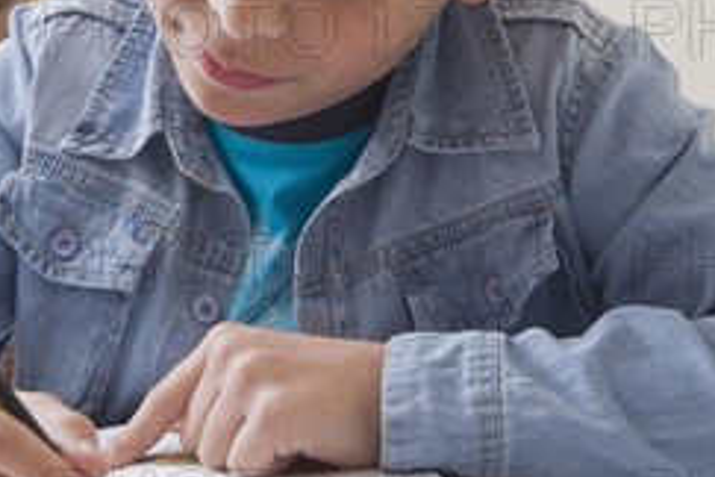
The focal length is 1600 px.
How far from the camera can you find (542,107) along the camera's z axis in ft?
3.29

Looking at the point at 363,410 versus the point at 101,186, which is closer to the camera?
the point at 363,410

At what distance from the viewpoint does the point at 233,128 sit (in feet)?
3.36

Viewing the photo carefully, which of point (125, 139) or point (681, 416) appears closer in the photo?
point (681, 416)

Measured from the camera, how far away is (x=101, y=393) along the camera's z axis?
39.5 inches

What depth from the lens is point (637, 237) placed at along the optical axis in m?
0.96

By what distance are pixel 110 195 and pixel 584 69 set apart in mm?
312

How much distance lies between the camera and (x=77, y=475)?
0.69 m

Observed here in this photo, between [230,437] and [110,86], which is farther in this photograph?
[110,86]

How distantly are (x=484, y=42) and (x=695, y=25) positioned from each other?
5.21 ft

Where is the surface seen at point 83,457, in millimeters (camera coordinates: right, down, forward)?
(-117, 94, 695)

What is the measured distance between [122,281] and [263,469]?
0.25 m

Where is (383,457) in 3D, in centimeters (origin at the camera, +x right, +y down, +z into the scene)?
(1, 10, 78)

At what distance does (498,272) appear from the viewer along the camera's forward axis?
100 centimetres

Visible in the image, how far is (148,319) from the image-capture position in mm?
991

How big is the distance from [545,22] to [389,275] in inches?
7.9

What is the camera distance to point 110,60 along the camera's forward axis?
102 cm

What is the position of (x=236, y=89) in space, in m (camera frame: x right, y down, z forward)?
(-0.07, -0.08, 0.91)

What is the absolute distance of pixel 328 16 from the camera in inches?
34.6

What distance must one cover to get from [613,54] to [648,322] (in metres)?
0.26

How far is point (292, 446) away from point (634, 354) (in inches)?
7.4
